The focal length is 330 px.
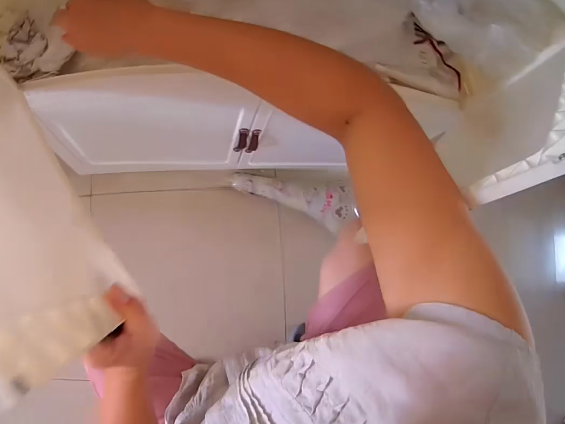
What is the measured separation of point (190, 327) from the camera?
31.18 inches

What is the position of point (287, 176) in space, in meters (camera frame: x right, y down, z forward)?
(0.015, -0.094, 0.895)

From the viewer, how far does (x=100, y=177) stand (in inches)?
30.91

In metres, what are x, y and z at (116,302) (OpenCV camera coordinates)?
(-0.118, 0.064, 0.211)

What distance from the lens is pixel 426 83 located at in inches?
22.02

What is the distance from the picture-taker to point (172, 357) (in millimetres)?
505

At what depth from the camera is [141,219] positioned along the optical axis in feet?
2.63

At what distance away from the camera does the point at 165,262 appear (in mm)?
811

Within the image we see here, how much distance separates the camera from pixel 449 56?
21.88 inches

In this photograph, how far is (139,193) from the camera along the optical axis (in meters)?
0.81

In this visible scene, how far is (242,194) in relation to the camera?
870 mm
